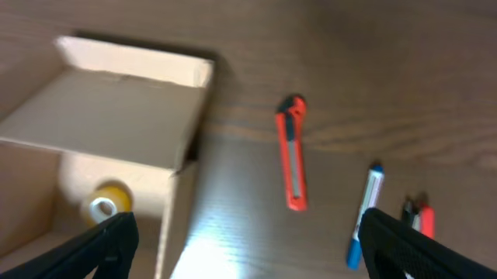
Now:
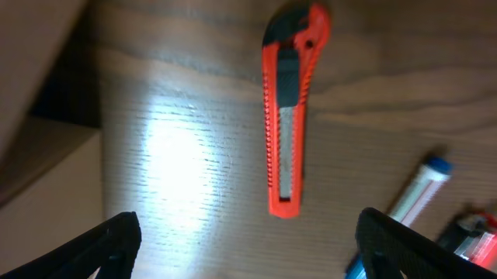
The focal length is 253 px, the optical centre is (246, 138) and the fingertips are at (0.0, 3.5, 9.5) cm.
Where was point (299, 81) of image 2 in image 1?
[294, 131]
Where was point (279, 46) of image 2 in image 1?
[283, 113]
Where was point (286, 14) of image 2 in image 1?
[284, 101]
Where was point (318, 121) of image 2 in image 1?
[307, 150]
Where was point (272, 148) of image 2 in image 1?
[286, 165]
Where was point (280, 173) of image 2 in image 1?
[292, 180]
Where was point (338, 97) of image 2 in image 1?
[316, 137]
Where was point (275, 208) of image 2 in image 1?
[291, 203]
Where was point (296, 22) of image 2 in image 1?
[289, 104]
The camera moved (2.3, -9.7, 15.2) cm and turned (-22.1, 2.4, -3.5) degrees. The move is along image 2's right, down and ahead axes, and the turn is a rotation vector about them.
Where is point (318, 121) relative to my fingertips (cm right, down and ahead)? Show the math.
In image 1: (307, 150)
Lens distortion: small
Without the rotation = (307, 150) rotated by (22.1, -2.4, 3.5) degrees = (301, 53)
Shift in y = 53 - 121 = -68 px
Pixels from centre = 53 - 138 = -85 px
Depth = (focal length × move down - pixels from centre × move ahead) / shift = (253 × (-9.7) - (-85) × 15.2) / (-68) = (-2454.1 - (-1292)) / (-68) = -1162.1 / (-68) = 17.1 cm
Right of the camera = (x - centre x) × depth / focal length = (318 - 246) × 17.1 / 253 = 4.9 cm
Down from the camera = (y - centre y) × depth / focal length = (121 - 138) × 17.1 / 253 = -1.1 cm
Offset = (right, down, depth) - fingertips = (4.9, -1.1, 17.1) - (0.0, 3.5, 9.5) = (4.9, -4.6, 7.6) cm
If I closed now, would that point be between the fingertips? no
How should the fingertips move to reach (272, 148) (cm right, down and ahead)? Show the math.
In image 1: (286, 165)
Lens distortion: small
Without the rotation = (286, 165) rotated by (22.1, -2.4, 3.5) degrees = (278, 68)
Shift in y = 68 - 148 = -80 px
Pixels from centre = 68 - 138 = -70 px
Depth = (focal length × move down - pixels from centre × move ahead) / shift = (253 × (-9.7) - (-70) × 15.2) / (-80) = (-2454.1 - (-1064)) / (-80) = -1390.1 / (-80) = 17.4 cm
Right of the camera = (x - centre x) × depth / focal length = (272 - 246) × 17.4 / 253 = 1.8 cm
Down from the camera = (y - centre y) × depth / focal length = (148 - 138) × 17.4 / 253 = 0.7 cm
Offset = (right, down, depth) - fingertips = (1.8, 0.7, 17.4) - (0.0, 3.5, 9.5) = (1.8, -2.8, 7.9) cm
If I closed now, would that point be between the fingertips? no
